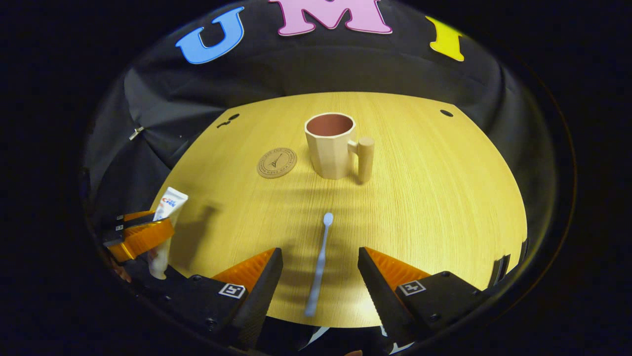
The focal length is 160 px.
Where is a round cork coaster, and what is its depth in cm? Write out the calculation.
Pixel: (276, 162)
Opposite edges: (258, 172), (295, 153)
Apparent span = sqrt((295 - 258)^2 + (172 - 153)^2) = 42 px
Actual span ≈ 9.0 cm
Distance from the camera = focal length * actual span / apparent span = 160 * 9.0 / 42 = 34.3 cm
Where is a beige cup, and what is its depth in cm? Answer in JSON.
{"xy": [332, 146], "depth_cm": 21.5}
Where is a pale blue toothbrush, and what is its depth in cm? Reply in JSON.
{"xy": [319, 262], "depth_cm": 19.6}
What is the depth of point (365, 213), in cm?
23.1
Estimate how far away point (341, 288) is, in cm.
16.7
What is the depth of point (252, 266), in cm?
10.3
